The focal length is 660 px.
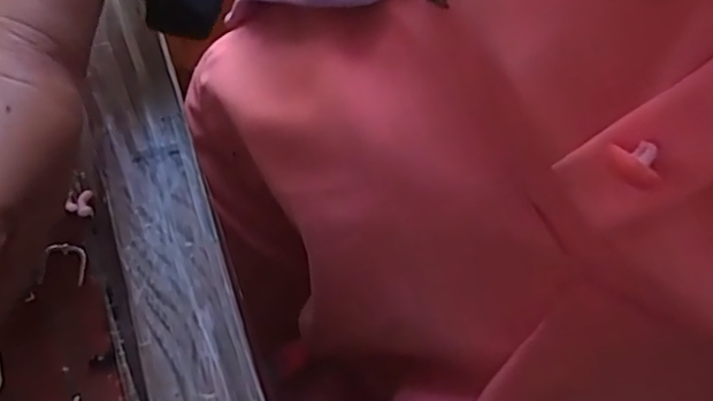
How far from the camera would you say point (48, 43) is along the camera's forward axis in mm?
202

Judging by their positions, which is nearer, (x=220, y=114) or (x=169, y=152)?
(x=169, y=152)

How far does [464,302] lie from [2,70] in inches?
8.36

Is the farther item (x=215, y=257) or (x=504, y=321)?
(x=504, y=321)

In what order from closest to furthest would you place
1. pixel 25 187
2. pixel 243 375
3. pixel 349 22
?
pixel 25 187
pixel 243 375
pixel 349 22

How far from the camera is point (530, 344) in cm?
29.7

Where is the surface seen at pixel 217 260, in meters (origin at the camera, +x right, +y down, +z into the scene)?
(-0.055, 0.024, 0.260)

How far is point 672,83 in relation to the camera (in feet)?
0.541

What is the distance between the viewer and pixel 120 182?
0.854 ft

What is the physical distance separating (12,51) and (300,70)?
0.153 meters

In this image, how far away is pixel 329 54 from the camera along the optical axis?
1.037 feet

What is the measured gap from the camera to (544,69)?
0.182 m

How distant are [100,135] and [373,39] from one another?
0.426 ft

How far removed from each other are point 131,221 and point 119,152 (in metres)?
0.030

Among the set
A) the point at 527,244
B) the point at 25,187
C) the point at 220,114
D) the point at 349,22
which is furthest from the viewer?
the point at 220,114

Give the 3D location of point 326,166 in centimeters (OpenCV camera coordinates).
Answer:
(-1.5, -1.7, 31.6)

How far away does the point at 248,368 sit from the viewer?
25.0 cm

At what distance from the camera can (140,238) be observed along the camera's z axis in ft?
0.838

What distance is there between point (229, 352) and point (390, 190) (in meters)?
0.102

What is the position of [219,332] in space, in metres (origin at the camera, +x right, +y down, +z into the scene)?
(-0.053, 0.050, 0.252)

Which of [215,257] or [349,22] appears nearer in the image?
[215,257]

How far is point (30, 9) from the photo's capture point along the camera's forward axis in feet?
0.659

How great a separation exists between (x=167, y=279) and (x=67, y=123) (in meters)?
0.077
